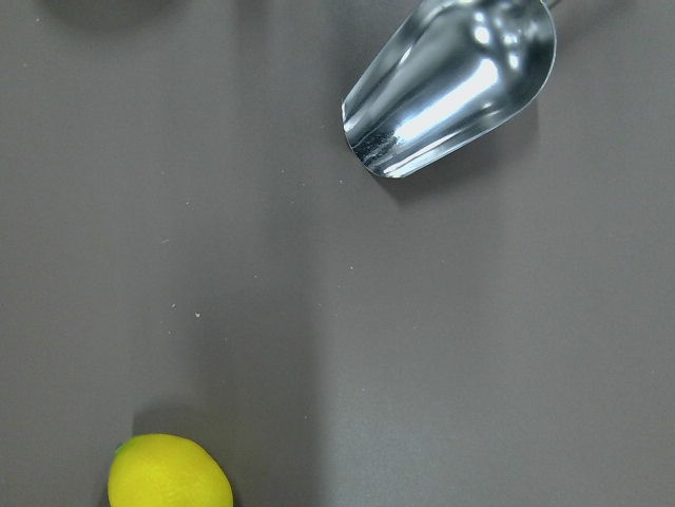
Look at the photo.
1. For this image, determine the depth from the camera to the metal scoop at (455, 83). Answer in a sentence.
It's 0.327 meters away.
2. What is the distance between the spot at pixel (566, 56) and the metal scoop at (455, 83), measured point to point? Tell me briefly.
About 0.091 meters, straight-line.
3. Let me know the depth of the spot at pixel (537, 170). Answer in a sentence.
The spot at pixel (537, 170) sits about 0.346 meters away.
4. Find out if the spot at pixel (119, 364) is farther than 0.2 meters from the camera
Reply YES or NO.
YES
